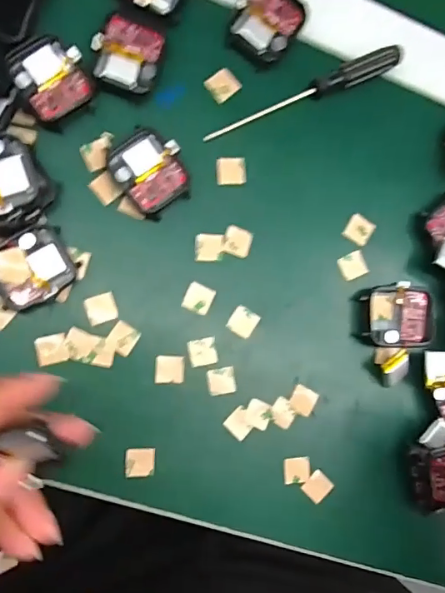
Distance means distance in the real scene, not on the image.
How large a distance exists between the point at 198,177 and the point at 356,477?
207 mm

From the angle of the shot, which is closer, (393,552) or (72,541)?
(393,552)

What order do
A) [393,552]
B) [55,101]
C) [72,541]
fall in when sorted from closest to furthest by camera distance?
[55,101] < [393,552] < [72,541]

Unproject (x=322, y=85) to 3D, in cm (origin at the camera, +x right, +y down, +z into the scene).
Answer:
(5.9, -12.6, 30.3)

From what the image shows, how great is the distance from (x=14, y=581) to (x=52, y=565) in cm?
3.1

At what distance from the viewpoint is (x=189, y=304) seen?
27.9cm

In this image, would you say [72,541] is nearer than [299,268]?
No

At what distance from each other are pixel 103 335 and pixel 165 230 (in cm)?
7.0

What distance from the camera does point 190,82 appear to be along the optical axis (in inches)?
11.35

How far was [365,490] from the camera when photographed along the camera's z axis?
29.6 centimetres

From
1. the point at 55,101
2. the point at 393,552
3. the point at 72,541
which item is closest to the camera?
the point at 55,101

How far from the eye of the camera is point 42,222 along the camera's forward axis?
261 millimetres

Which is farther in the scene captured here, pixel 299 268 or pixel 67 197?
pixel 299 268

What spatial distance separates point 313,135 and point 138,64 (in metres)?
0.111

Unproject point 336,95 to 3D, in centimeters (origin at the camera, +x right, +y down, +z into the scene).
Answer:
(6.8, -12.1, 30.5)

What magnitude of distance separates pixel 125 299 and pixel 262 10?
18.9 cm

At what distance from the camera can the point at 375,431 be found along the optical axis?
11.90 inches

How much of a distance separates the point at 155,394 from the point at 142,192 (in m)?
0.115

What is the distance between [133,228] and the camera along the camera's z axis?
0.275 meters

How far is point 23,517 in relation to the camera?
19.5cm

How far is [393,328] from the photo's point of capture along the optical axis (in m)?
0.300

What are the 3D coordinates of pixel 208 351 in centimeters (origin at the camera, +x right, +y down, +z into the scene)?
(-0.8, 3.3, 27.9)

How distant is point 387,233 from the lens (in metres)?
0.316
